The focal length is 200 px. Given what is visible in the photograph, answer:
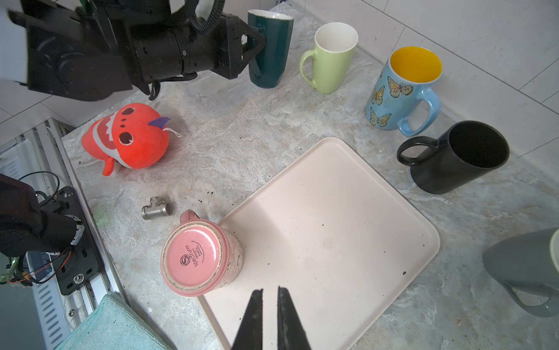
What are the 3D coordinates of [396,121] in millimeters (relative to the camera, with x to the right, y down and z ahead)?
(253, -126, 389)

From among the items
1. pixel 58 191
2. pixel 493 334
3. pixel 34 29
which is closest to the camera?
pixel 34 29

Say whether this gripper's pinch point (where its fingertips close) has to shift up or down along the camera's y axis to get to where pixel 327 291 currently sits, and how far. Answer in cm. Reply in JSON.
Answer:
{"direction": "down", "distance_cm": 10.6}

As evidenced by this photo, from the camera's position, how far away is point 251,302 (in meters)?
0.083

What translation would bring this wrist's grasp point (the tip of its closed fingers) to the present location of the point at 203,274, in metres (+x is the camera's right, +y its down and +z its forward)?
(-0.077, 0.044, 0.139)

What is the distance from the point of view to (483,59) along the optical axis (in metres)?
0.365

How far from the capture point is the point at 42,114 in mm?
478

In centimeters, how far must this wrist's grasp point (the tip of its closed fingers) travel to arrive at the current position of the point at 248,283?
26.0

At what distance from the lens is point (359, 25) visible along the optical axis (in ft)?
1.661

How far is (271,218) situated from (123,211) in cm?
29.9

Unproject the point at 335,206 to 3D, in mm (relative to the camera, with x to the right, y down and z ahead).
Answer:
(123, 30, 368)

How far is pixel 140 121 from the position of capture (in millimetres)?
361

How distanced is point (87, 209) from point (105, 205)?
1.46 inches

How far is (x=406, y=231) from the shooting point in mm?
343

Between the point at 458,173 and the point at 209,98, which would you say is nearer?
the point at 458,173

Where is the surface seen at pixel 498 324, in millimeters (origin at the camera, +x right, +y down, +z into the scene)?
(344, 188, 293)

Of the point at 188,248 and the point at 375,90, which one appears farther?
the point at 375,90

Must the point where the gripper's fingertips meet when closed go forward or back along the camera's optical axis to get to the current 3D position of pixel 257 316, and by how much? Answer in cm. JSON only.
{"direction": "back", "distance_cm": 2.0}

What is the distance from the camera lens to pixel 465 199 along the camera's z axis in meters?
0.360

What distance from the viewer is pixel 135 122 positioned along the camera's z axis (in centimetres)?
35.8

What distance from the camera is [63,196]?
0.406m

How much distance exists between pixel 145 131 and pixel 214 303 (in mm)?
310

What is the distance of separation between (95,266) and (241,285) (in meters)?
0.266

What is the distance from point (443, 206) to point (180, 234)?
1.461 feet

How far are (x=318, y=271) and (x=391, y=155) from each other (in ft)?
0.876

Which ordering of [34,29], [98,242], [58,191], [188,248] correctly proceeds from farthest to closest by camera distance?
[58,191] → [98,242] → [188,248] → [34,29]

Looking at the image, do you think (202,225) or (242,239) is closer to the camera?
(202,225)
